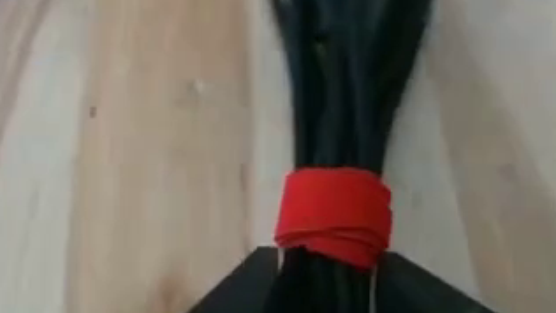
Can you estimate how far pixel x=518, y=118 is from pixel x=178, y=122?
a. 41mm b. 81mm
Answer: b.
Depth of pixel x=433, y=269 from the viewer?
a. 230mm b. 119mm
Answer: b.
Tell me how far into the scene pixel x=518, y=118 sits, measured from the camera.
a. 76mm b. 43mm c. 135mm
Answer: c.
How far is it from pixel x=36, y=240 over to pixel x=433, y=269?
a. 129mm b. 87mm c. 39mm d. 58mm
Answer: b.
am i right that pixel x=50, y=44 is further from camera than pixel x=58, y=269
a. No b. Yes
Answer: b.
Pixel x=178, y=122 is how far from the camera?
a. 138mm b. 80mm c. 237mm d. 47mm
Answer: a.
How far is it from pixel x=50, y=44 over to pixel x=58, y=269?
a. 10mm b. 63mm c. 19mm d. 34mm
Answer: b.
